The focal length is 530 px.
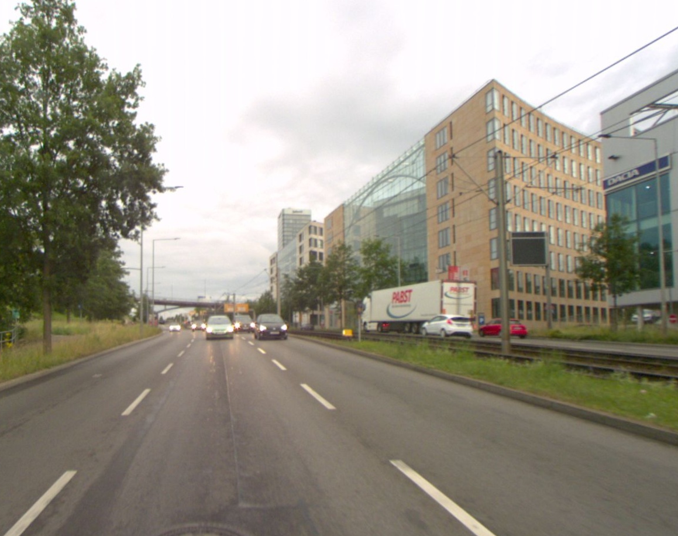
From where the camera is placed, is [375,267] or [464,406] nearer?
[464,406]

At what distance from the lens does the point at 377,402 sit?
9701 mm

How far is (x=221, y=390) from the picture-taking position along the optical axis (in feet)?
36.1

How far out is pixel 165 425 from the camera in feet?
25.1

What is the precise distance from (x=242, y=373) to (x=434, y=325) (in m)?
22.7

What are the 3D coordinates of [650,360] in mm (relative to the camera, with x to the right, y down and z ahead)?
(8698, 2834, 18235)

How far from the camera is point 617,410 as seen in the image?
8.61 metres

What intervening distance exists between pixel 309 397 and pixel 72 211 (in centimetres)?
1126

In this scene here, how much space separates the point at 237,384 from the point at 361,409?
13.6 ft

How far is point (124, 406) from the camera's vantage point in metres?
8.98

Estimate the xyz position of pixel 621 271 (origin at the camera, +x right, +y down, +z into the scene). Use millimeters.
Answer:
(16160, 428, 37538)

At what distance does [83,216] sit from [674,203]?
43.8m

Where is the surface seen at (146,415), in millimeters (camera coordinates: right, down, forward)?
(-3250, 2460, 8269)

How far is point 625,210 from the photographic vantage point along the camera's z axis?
1472 inches

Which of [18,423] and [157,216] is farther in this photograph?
[157,216]

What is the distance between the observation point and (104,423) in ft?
25.1

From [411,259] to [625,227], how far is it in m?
33.4

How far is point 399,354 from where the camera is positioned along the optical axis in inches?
634

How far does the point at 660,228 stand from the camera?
34180 mm

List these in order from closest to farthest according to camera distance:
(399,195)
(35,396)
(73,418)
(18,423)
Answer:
(18,423) < (73,418) < (35,396) < (399,195)

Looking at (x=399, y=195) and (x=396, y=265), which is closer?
(x=399, y=195)

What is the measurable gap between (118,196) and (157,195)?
5.02ft

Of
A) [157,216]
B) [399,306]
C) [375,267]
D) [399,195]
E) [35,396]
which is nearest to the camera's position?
[35,396]
